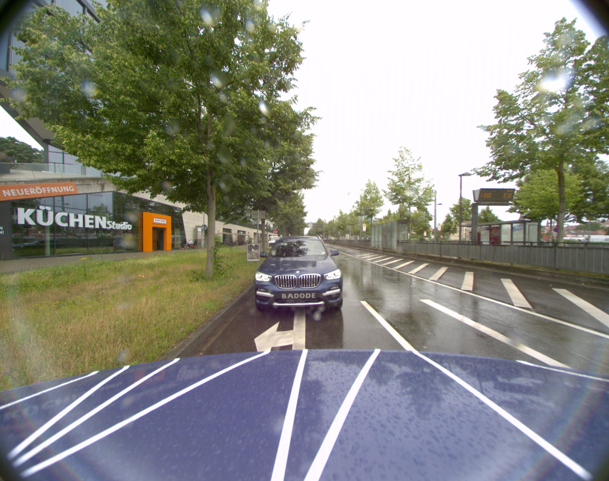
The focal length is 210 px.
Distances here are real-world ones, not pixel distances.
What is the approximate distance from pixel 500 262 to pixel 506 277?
123 centimetres

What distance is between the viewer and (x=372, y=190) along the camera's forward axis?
86.2 feet

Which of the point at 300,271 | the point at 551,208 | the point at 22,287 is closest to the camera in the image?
the point at 300,271

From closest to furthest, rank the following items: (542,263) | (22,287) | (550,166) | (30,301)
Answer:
(30,301) → (22,287) → (550,166) → (542,263)

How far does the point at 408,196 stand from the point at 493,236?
14.0 meters

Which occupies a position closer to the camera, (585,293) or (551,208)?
(585,293)

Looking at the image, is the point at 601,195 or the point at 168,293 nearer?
the point at 168,293

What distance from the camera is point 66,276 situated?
22.9 ft

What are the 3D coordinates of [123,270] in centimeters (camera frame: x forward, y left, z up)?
(902, 767, -118)

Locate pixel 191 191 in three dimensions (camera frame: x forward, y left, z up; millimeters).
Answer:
(6821, 3629, 1650)

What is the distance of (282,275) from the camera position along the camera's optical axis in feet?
13.8

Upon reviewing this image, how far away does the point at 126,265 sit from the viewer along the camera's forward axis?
11.2m

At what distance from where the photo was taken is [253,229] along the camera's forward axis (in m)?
69.1

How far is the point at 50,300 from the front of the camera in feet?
16.1

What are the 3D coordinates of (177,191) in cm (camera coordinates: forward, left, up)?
(722, 435, 173)

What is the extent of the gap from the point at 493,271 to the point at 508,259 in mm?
746

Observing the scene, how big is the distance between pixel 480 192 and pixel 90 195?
84.0ft

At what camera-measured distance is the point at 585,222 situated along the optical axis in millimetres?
25596

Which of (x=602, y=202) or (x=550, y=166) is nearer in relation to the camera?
(x=550, y=166)

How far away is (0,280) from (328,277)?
9341 mm

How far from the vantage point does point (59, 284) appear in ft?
20.5

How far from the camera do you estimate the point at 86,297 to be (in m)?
5.26

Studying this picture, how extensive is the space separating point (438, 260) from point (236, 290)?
39.2 feet
